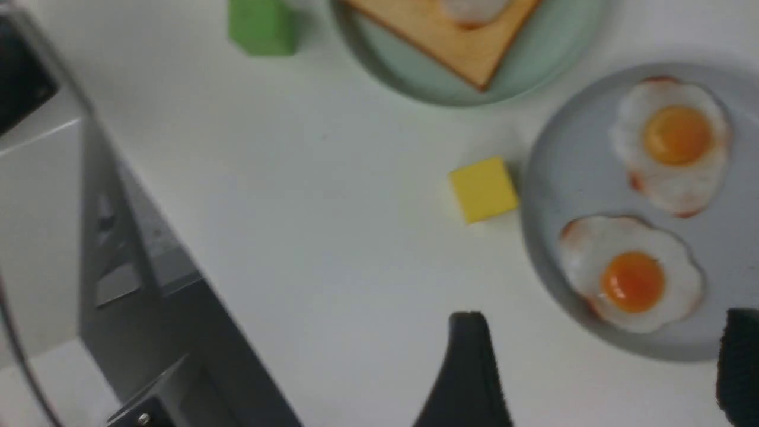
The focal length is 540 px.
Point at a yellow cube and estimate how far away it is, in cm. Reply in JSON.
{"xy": [481, 181], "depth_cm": 33.7}
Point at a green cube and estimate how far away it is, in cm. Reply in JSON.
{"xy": [262, 18], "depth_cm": 36.1}
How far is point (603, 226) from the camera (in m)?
0.353
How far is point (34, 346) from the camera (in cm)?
52.0
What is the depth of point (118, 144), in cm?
40.9
